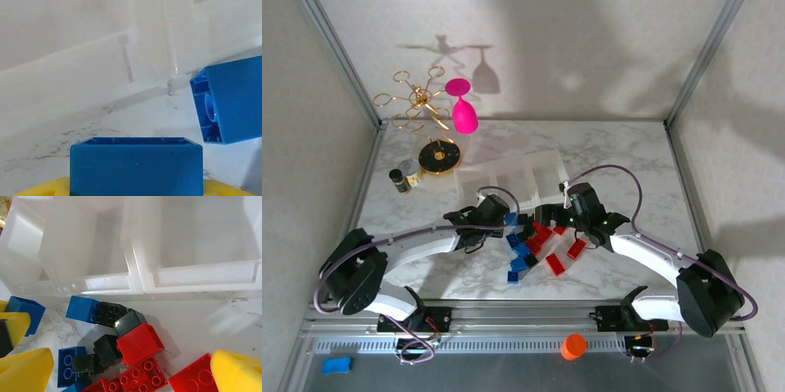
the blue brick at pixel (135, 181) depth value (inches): 3.1
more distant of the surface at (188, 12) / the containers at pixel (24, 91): containers at pixel (24, 91)
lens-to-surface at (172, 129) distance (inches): 6.3
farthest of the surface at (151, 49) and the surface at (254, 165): surface at (254, 165)
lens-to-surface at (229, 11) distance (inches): 5.2
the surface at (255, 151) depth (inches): 6.3
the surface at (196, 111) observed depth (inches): 6.2
